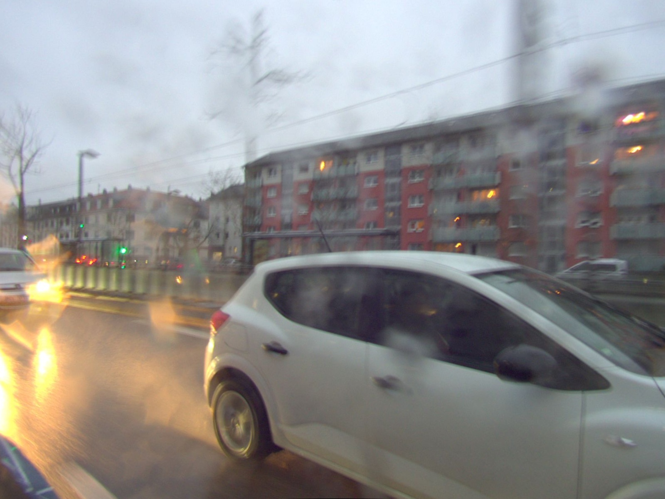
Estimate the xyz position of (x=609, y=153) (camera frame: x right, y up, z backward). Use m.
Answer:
(23.24, 7.85, -34.37)

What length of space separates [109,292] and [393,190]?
40121mm

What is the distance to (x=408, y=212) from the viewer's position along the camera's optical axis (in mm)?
45113

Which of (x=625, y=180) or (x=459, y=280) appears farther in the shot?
(x=625, y=180)

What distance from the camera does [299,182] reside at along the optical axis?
54.4 m

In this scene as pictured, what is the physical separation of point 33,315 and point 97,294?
202 centimetres

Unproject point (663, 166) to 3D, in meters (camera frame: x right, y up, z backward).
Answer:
(26.09, 6.35, -32.20)

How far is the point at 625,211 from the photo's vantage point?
114 feet

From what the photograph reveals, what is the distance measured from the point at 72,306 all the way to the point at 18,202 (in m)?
9.69

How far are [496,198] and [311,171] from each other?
23676 mm

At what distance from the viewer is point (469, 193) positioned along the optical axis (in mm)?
42335

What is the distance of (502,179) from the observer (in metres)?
39.4

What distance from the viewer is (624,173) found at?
3451 centimetres

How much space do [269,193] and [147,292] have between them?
47801 millimetres

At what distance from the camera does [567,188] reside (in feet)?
119

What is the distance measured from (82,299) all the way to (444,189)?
37991mm

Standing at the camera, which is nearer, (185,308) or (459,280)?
(459,280)

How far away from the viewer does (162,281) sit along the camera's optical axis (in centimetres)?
1081

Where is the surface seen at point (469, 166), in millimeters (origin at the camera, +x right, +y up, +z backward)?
(14081, 8299, -42374)

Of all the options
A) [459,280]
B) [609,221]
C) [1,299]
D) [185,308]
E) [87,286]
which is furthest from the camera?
[609,221]

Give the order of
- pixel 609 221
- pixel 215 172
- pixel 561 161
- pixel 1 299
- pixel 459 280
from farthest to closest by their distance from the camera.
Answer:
pixel 561 161, pixel 609 221, pixel 215 172, pixel 1 299, pixel 459 280

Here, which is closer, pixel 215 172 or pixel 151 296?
pixel 151 296

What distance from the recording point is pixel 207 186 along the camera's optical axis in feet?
85.5
